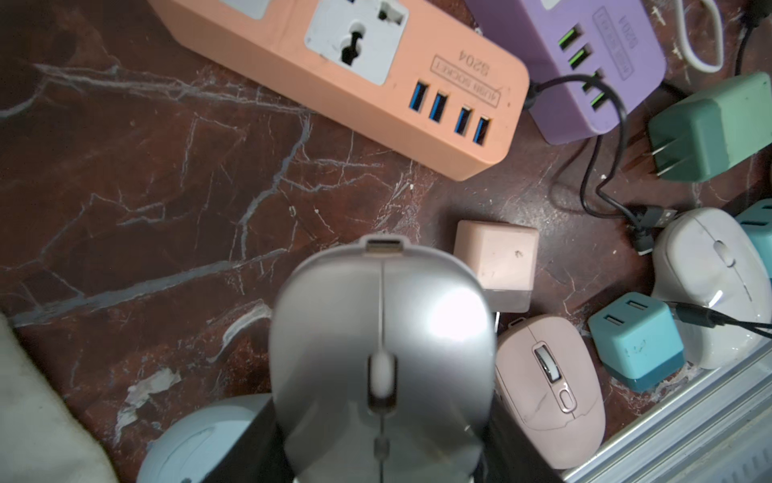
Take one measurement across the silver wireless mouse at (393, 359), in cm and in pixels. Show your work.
Real size: about 5.1 cm
Edges: (269, 359), (494, 359)
Apparent size = 494 - 269 = 225 px
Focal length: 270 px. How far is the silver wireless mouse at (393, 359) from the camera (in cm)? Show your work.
Distance = focal length * real size / apparent size = 270 * 5.1 / 225 = 6.1 cm
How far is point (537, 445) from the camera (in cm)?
16.4
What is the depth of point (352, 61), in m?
0.115
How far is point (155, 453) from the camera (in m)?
0.120
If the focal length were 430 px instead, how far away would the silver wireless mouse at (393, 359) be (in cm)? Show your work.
Distance = focal length * real size / apparent size = 430 * 5.1 / 225 = 9.7 cm
